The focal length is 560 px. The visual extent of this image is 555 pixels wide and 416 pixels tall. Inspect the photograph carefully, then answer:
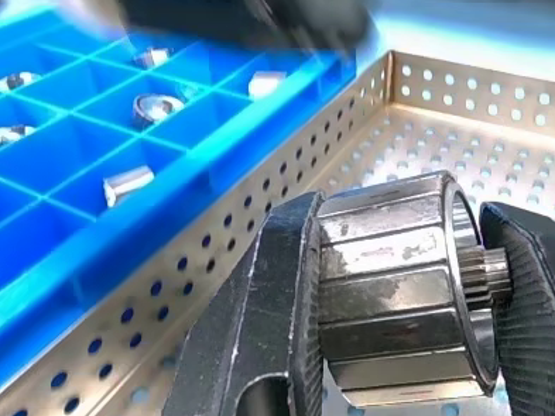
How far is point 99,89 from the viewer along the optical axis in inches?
14.59

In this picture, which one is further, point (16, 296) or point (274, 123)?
point (274, 123)

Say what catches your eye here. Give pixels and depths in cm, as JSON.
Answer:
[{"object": "metal rollers", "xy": [394, 309], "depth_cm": 8.0}]

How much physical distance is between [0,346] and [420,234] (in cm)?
14.1

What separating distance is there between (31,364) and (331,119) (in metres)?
0.200

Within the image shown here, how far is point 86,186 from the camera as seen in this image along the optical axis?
26.1 cm

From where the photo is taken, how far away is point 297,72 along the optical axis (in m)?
0.299

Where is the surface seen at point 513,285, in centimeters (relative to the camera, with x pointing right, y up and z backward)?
(3.5, -1.2, -8.0)

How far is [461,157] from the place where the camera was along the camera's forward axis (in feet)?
1.081

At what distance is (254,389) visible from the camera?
6.1 centimetres

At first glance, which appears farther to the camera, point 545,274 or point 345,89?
point 345,89

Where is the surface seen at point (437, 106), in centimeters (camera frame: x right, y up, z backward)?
(11.0, 7.0, -37.0)

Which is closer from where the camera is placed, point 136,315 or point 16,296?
point 16,296

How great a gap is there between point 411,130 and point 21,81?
256 mm

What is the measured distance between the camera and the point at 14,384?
0.592ft

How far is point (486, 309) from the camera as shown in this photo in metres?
0.085

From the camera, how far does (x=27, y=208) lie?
0.238m

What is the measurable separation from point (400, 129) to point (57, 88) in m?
0.218
